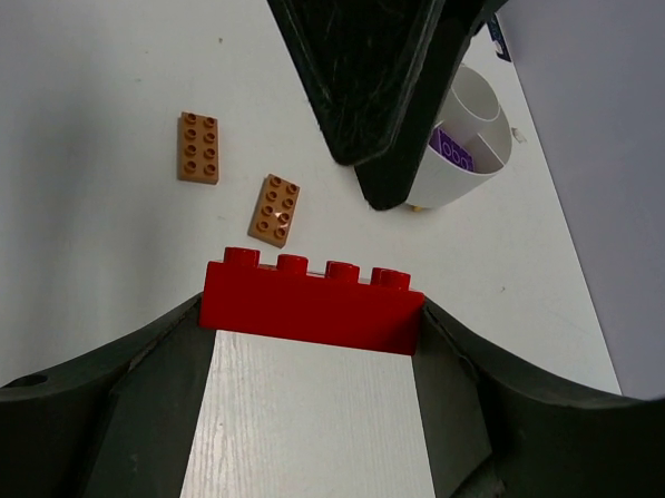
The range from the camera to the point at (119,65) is 378 mm.
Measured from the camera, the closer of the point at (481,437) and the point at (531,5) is the point at (481,437).
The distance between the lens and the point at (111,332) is 298 mm.
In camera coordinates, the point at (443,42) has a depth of 156 mm.
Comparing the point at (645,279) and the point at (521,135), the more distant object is the point at (521,135).
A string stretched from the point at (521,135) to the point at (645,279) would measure 260 mm.
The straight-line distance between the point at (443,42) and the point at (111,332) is 273 mm.
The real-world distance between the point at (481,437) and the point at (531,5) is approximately 816 mm.
